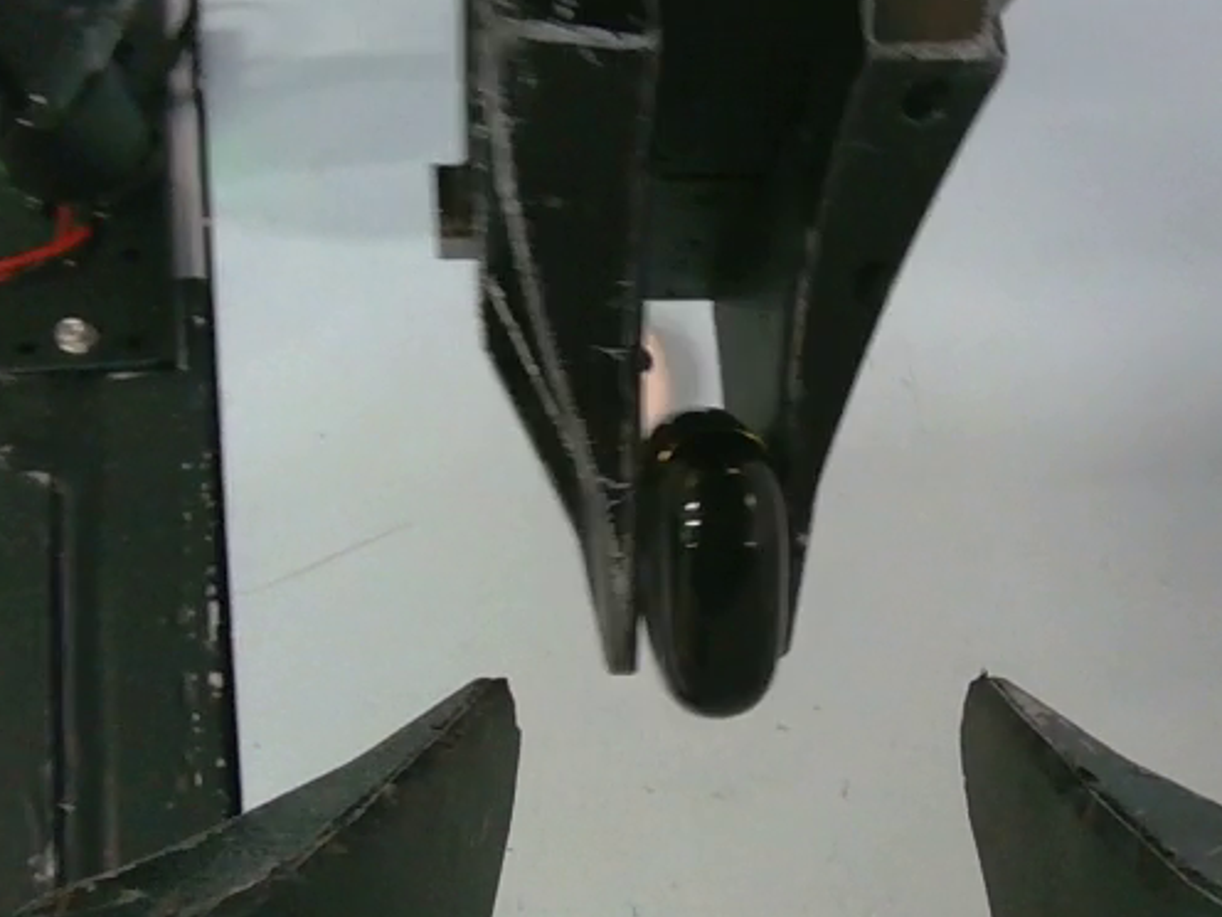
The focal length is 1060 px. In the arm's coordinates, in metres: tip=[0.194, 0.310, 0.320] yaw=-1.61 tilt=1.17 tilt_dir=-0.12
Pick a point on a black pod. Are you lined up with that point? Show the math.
Black pod: pixel (715, 546)
Spot straight below the gripper: (593, 817)
Error right in the picture: about 0.000 m
Error up in the picture: about 0.028 m
Picture right, in the arm's axes = (cos(yaw), sin(yaw)) = (cos(-1.61), sin(-1.61)) = (-0.039, -0.999)
Picture up, in the arm's axes = (-sin(yaw), cos(yaw)) = (0.999, -0.039)
Move = error right * picture right + error up * picture up = 0.000 * (-0.039, -0.999) + 0.028 * (0.999, -0.039) = (0.028, -0.001) m
New position = tip + move = (0.194, 0.310) + (0.028, -0.001) = (0.222, 0.309) m
Distance to move = sqrt(0.028^2 + (-0.001)^2) = 0.028 m
Lined up (within 0.02 m)? 0.028 >= 0.02, so no
